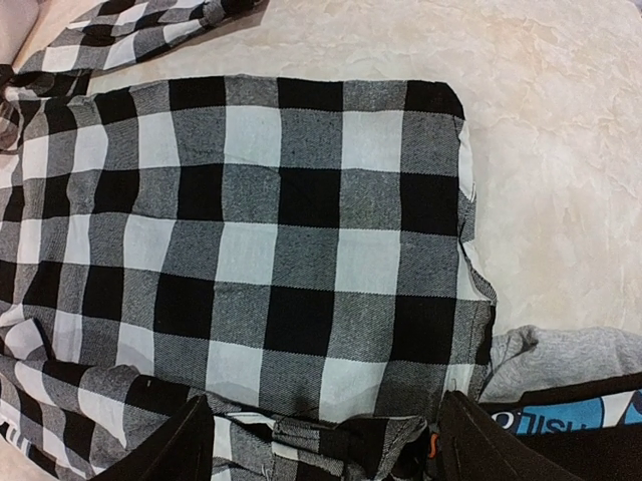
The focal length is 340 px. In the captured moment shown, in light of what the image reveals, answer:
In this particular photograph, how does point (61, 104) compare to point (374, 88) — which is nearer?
point (374, 88)

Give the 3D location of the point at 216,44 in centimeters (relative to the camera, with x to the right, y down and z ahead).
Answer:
(-9.4, -17.2, 25.8)

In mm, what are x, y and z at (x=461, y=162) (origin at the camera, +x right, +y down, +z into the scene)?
(88, -48, 201)

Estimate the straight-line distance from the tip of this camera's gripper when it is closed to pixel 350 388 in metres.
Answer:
0.10

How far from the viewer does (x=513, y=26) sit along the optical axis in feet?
0.78

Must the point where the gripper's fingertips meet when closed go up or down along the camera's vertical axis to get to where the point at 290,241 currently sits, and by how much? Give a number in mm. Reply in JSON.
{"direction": "up", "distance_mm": 52}

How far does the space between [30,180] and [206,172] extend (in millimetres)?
203

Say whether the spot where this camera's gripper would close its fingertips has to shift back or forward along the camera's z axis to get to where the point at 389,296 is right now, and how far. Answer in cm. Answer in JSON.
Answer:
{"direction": "forward", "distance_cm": 10.2}

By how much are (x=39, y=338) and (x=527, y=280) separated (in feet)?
1.24

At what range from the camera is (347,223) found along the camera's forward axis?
20.7 centimetres

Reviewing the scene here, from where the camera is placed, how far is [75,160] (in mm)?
241

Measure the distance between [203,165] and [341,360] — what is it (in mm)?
156

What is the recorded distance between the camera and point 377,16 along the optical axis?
249mm

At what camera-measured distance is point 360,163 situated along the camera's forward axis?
0.21 meters

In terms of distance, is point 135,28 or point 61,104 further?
point 135,28

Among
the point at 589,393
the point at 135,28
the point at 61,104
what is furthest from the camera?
the point at 135,28

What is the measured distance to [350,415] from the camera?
0.19m

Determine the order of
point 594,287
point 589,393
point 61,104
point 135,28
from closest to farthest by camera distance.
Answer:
1. point 589,393
2. point 594,287
3. point 61,104
4. point 135,28

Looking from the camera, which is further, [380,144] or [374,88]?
[380,144]

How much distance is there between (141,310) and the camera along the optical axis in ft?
0.69

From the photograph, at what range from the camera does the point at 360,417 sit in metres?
0.19

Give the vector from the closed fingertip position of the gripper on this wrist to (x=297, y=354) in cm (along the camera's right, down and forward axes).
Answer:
(-1.6, 1.7, 10.5)

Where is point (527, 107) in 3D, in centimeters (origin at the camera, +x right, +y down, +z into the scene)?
(16.0, -10.3, 22.1)

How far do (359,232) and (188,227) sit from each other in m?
0.12

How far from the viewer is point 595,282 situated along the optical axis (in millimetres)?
192

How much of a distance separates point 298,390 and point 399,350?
0.07 metres

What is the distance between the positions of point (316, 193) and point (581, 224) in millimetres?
194
